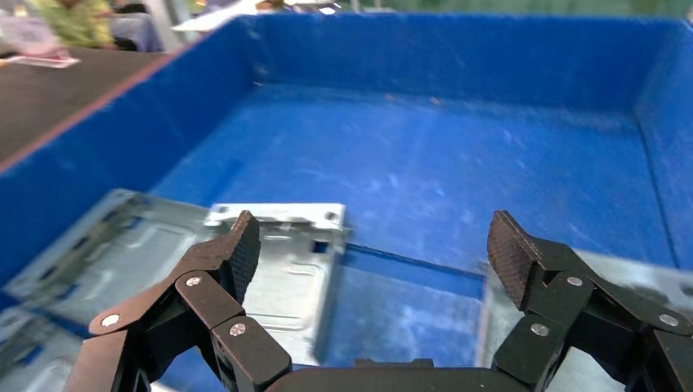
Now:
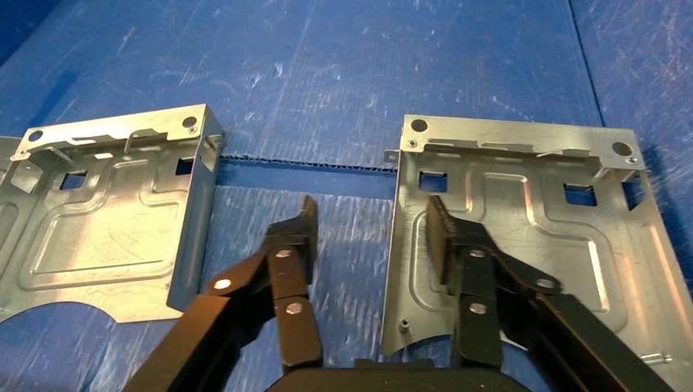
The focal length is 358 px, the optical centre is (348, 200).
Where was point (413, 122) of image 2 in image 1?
hidden
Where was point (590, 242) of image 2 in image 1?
hidden
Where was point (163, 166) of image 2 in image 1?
[302, 244]
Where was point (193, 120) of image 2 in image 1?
[333, 215]
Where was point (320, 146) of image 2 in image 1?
[425, 247]
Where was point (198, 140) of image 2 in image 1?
[334, 230]
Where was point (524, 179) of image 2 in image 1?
hidden
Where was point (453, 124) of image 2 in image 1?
hidden
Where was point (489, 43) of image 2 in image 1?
[571, 179]
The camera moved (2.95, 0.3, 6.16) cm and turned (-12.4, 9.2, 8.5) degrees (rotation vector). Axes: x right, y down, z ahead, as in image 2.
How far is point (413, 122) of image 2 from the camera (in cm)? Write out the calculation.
In image 1: hidden, so can't triangulate
Depth by eye ≈ 18.4 cm
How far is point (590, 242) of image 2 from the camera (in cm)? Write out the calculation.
In image 1: hidden, so can't triangulate
Depth by eye ≈ 16.5 cm
